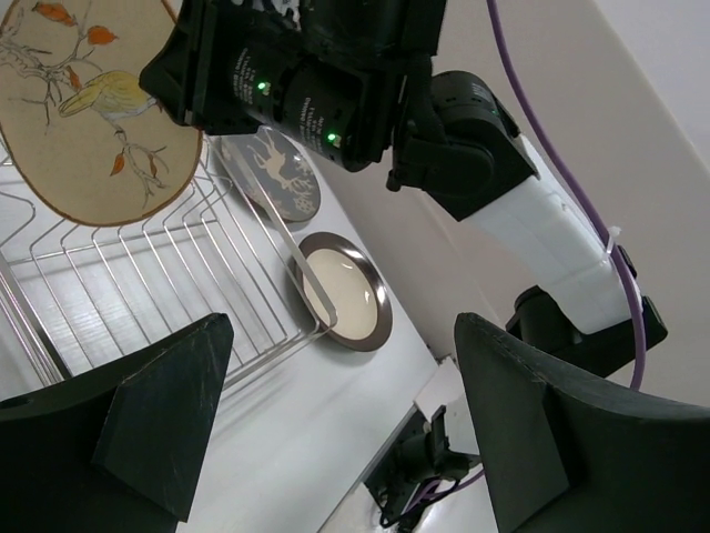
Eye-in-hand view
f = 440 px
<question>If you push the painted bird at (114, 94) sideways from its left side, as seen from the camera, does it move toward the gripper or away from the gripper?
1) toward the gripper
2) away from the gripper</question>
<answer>1</answer>
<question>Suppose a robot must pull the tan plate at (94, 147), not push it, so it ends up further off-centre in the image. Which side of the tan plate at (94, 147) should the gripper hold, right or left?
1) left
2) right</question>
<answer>1</answer>
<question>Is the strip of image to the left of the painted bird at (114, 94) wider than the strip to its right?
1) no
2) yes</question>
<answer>1</answer>
